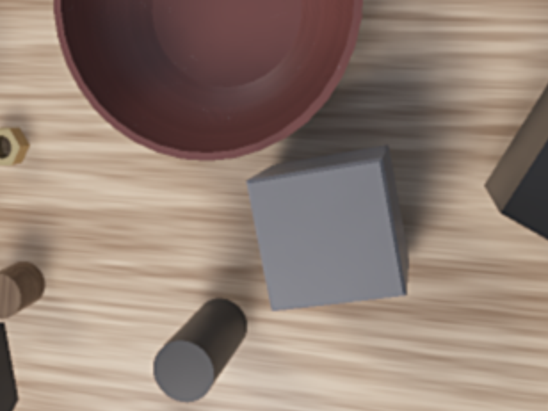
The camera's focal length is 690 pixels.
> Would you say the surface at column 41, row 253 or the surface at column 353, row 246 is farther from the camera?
Of the two, the surface at column 41, row 253 and the surface at column 353, row 246, the farther is the surface at column 41, row 253.
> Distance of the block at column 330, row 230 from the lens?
From the viewpoint of this photo, the block at column 330, row 230 is 234 mm away.
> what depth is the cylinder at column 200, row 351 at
The picture puts the cylinder at column 200, row 351 at a depth of 250 mm.
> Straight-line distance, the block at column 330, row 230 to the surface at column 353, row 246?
A straight line from the block at column 330, row 230 to the surface at column 353, row 246 would be 9 mm long.
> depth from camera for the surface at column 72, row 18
The camera sees the surface at column 72, row 18 at a depth of 258 mm.
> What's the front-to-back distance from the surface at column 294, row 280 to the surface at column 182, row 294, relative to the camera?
Relative to the camera, the surface at column 182, row 294 is deeper than the surface at column 294, row 280 by 62 mm.
